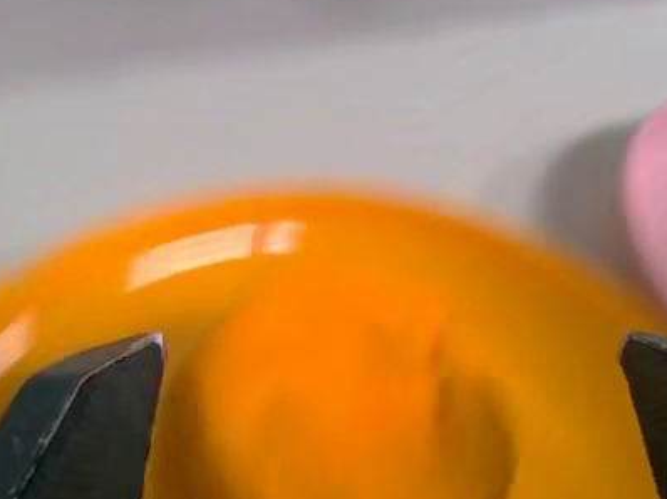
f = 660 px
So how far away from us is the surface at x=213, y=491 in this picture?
about 9 centimeters

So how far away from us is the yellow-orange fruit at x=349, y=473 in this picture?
about 10 centimeters

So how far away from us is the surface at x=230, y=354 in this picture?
about 10 centimeters

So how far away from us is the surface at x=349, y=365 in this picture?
about 11 centimeters

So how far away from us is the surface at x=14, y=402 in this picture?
about 7 centimeters

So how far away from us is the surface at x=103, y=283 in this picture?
about 16 centimeters

